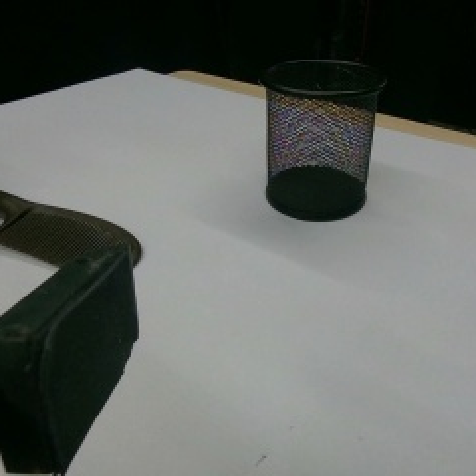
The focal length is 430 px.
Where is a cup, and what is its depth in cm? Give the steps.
Pixel: (318, 181)
Endpoints: (322, 60), (322, 221)
Size in pixels = 221 - 60 = 161 px
Physical size ≈ 12.7 cm
Distance = focal length * physical size / size in pixels = 430 * 12.7 / 161 = 33.9 cm
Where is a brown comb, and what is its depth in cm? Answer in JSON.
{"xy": [54, 233], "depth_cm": 30.3}
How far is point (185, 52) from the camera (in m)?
1.496
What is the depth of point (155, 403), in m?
0.205
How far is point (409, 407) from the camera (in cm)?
20.5
